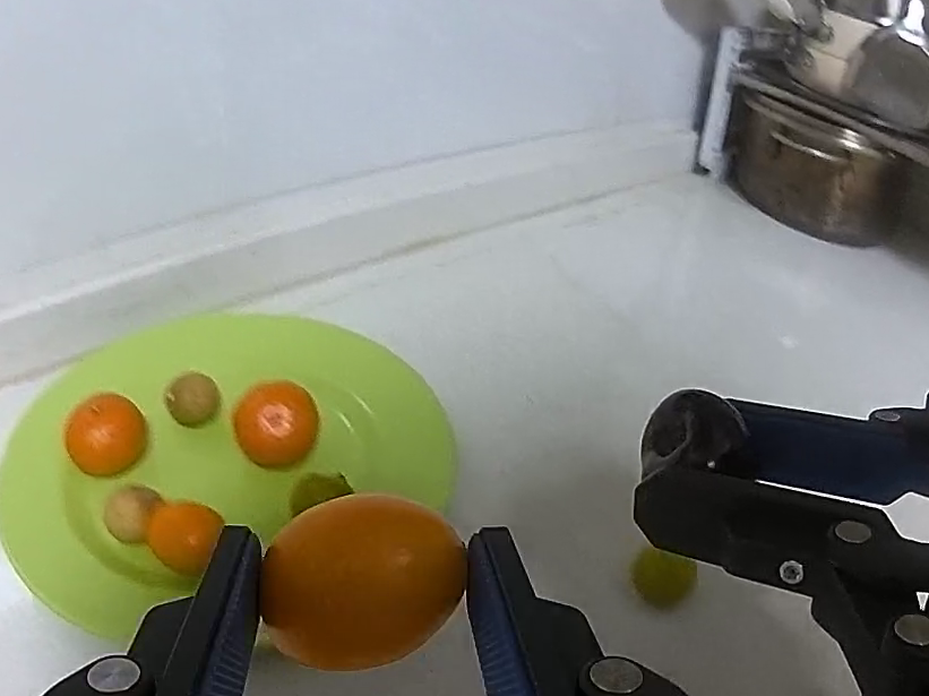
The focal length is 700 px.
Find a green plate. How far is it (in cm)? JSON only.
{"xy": [386, 436], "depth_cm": 33.6}
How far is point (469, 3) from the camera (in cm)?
43.5
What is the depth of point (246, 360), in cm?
38.4
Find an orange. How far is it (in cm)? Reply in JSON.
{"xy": [361, 578], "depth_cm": 11.1}
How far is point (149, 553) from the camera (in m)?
0.285
